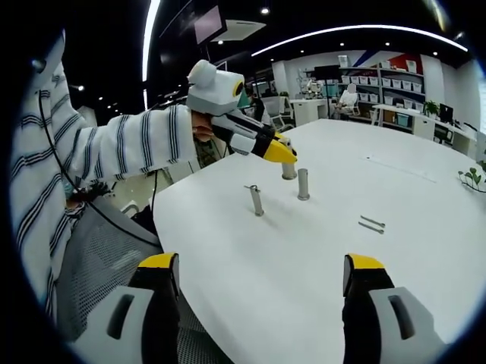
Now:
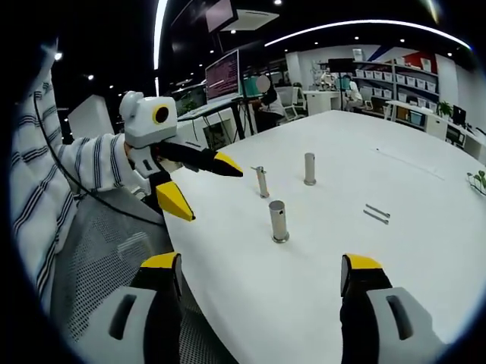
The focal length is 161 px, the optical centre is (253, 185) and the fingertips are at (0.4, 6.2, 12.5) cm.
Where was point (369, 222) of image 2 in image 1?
[364, 233]
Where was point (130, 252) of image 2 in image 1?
[125, 270]
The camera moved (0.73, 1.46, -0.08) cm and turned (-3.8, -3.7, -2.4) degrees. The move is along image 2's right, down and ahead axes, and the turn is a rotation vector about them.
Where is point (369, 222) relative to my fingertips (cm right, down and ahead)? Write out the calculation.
In image 1: (364, 233)
Lens distortion: too large to triangulate
Depth by eye ≈ 20.6 cm
Right of the camera ≈ 18.8 cm
Down from the camera ≈ 5.9 cm
Offset = (right, down, depth) - fingertips = (18.8, 5.9, 20.6) - (0.4, 6.2, 12.5) = (18.4, -0.3, 8.1) cm
Between the fingers? no
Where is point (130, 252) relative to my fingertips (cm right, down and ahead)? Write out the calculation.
In image 1: (125, 270)
Lens distortion: too large to triangulate
Depth by eye ≈ 17.9 cm
Right of the camera ≈ -19.1 cm
Down from the camera ≈ 10.3 cm
Offset = (right, down, depth) - fingertips = (-19.1, 10.3, 17.9) - (0.4, 6.2, 12.5) = (-19.5, 4.1, 5.4) cm
Between the fingers? no
